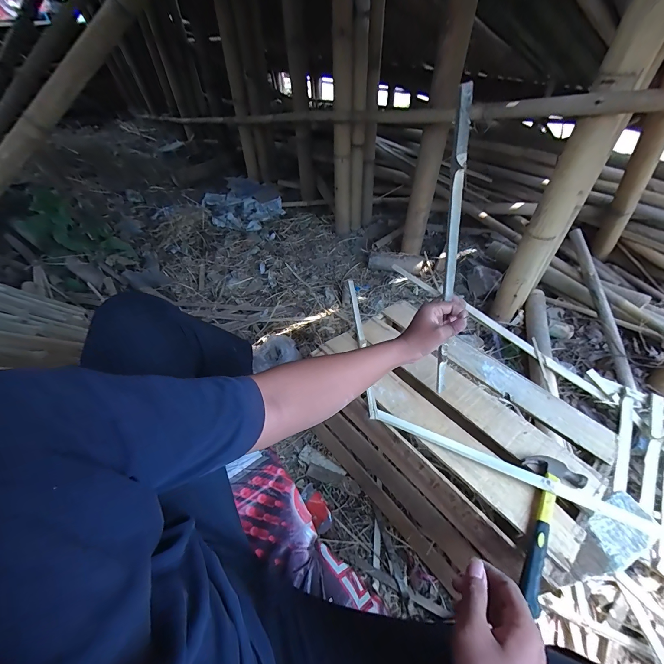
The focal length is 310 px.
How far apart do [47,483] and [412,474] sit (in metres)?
0.573

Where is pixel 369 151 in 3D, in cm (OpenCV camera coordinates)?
(18.8, -90.6, 155.6)

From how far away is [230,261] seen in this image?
155.5 cm

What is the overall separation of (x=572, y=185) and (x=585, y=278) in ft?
1.483

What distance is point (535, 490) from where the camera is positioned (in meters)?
0.542

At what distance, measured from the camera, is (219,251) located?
160.5 centimetres

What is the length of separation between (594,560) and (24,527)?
2.800 ft

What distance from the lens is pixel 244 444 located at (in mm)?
359

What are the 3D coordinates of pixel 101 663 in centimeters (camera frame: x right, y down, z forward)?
(-13.7, 19.7, 18.5)

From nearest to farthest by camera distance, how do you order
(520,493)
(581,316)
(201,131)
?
(520,493) → (581,316) → (201,131)

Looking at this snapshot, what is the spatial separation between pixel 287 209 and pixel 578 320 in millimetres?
1616

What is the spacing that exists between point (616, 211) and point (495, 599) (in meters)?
1.593

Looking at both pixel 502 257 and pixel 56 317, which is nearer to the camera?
pixel 56 317

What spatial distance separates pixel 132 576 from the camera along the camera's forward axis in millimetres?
237

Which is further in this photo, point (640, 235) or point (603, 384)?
point (640, 235)

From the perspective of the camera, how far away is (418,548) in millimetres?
765

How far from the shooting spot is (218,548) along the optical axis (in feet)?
1.358

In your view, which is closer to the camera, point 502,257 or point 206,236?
point 502,257

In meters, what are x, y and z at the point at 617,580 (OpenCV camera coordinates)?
(0.641, 0.557, 0.698)

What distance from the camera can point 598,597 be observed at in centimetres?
71.1

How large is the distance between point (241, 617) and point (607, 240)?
6.023ft

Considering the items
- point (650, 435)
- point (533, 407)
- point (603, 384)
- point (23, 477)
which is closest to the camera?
point (23, 477)

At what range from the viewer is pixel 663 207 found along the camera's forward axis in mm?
1237
